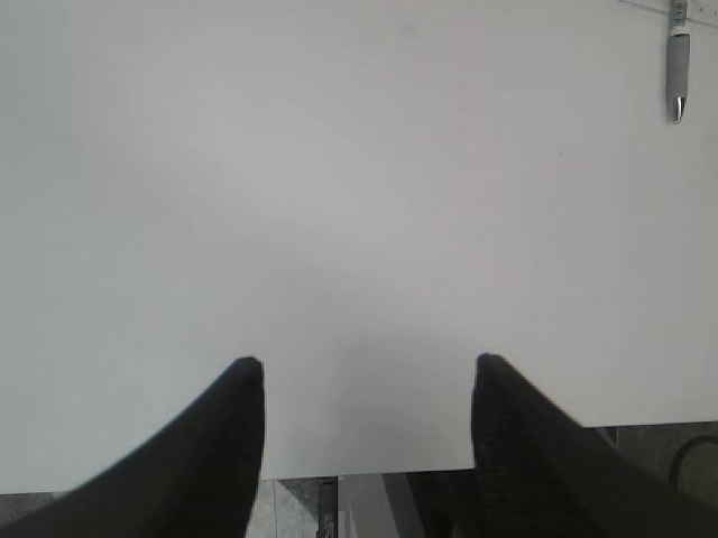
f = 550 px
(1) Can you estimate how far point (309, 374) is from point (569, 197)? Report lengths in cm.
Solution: I get 20.5cm.
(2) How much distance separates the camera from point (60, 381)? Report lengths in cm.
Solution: I'd estimate 34.3cm.
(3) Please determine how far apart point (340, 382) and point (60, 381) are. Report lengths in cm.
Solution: About 17.3cm apart.
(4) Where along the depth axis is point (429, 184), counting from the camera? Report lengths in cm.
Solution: Depth: 35.4cm.
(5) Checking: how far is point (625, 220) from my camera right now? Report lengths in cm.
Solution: That's 36.7cm.
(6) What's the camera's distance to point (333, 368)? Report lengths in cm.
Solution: About 35.7cm from the camera.
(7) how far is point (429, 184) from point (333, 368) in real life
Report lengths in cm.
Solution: About 13.4cm, straight-line.
